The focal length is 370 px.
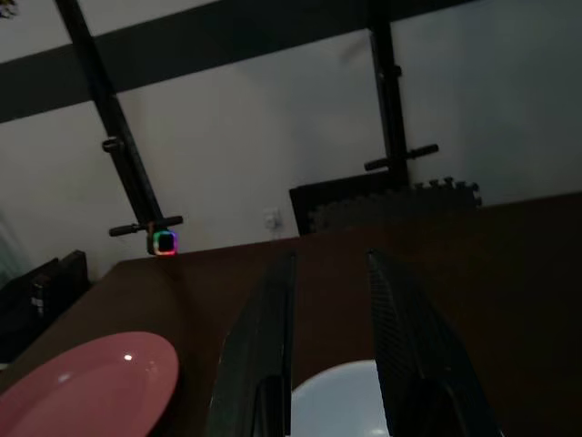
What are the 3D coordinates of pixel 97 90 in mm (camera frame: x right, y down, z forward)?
(-639, -407, 1171)

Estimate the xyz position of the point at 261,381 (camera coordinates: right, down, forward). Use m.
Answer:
(-0.006, 0.029, 0.064)

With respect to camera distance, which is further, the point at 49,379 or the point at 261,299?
the point at 49,379

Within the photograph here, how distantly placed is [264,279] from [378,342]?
1.30 inches

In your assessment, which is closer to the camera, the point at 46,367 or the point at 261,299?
the point at 261,299

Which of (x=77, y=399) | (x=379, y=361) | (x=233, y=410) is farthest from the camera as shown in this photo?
(x=77, y=399)

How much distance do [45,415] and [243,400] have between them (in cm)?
44.8

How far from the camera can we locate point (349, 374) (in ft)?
0.93

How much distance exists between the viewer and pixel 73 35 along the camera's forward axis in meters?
1.09

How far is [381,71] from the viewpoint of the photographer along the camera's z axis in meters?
1.05

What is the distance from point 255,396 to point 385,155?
123.5 centimetres

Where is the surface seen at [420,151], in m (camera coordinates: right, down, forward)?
(0.402, -0.199, 1.133)

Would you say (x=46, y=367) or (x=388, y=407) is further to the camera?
(x=46, y=367)

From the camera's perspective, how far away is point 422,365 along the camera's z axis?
0.07m

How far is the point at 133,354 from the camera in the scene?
44.2cm

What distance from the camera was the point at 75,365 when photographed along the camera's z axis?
438 mm

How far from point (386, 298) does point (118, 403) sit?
398mm

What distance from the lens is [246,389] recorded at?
0.06m

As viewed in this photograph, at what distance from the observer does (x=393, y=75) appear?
1.05m

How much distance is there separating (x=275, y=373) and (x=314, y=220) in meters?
1.27

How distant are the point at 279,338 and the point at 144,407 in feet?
1.19

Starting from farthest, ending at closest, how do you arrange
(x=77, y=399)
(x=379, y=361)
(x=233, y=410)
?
(x=77, y=399) > (x=379, y=361) > (x=233, y=410)

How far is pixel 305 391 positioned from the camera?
0.909ft
